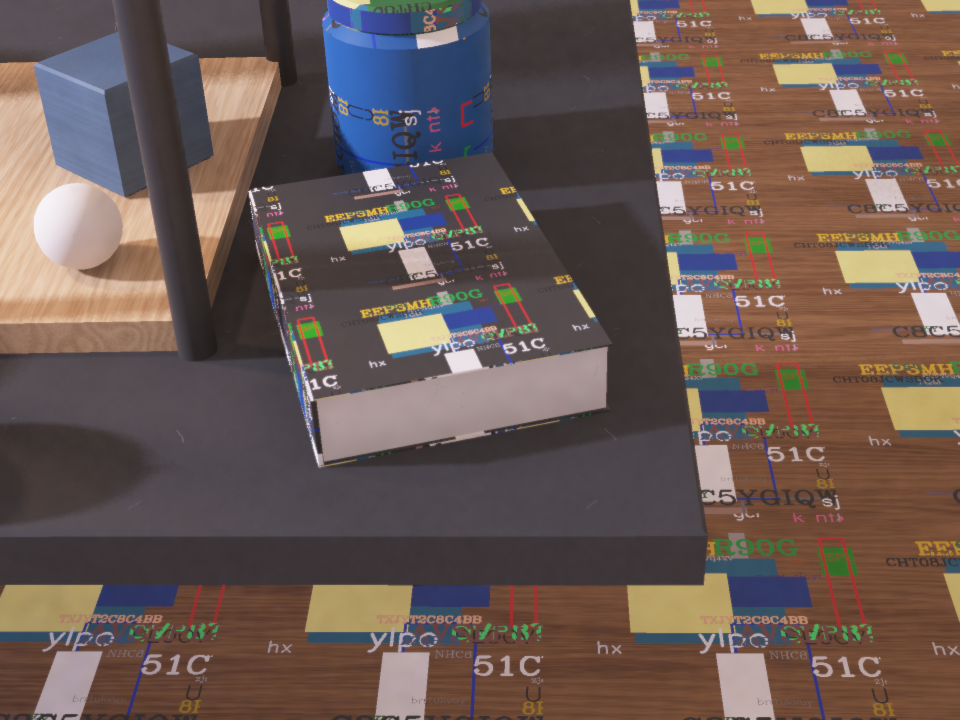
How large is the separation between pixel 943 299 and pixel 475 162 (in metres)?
1.377

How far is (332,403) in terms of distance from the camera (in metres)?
0.572

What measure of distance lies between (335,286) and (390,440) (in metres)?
0.084

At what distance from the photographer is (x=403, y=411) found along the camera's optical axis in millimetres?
584

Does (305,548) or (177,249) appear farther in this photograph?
(177,249)

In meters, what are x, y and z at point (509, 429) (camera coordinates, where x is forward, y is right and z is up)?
(0.601, 0.013, -0.029)

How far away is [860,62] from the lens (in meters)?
2.610

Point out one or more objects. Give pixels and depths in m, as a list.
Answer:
- block [106, 115]: 0.721 m
- ball [78, 226]: 0.663 m

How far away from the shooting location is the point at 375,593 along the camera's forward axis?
1515 mm

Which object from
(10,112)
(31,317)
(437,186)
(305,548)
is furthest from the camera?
(10,112)

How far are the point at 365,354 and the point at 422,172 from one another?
16.3cm

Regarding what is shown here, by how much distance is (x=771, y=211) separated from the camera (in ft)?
7.104

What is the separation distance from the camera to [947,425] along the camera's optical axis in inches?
67.73

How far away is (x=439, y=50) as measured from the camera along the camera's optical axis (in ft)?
2.387

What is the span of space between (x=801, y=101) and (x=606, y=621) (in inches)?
51.80

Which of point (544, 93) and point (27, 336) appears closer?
point (27, 336)

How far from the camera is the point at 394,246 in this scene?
0.662m

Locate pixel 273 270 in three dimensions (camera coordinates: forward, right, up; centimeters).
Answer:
(65.0, -9.5, 4.1)
